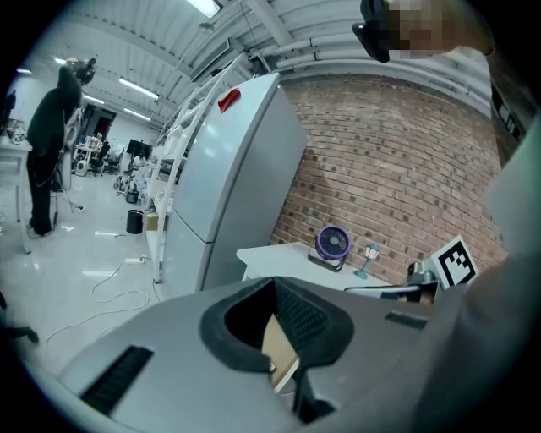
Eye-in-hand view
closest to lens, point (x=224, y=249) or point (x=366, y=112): point (x=224, y=249)
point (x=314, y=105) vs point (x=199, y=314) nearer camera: point (x=199, y=314)
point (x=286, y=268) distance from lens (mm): 411
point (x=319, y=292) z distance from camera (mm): 74
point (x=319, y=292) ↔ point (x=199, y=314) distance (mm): 71
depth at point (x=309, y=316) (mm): 61
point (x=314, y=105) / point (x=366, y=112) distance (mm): 472
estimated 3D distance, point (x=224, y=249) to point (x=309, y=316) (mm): 586
